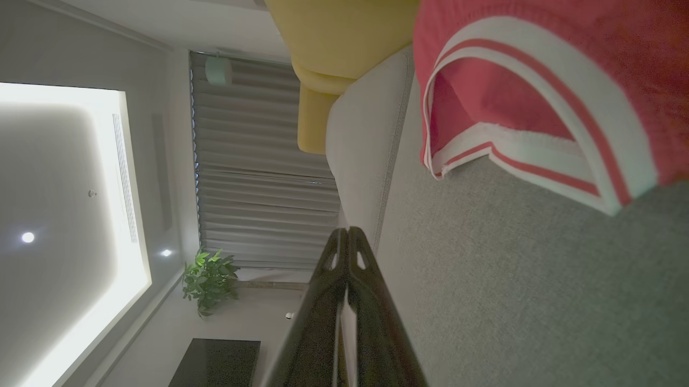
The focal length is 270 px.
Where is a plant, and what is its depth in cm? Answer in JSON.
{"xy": [209, 273], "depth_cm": 330.4}
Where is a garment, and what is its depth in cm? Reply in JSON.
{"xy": [553, 77], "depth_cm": 9.9}
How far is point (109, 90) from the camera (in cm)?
208.9
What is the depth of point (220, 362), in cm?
254.2
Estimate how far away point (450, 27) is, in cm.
14.2
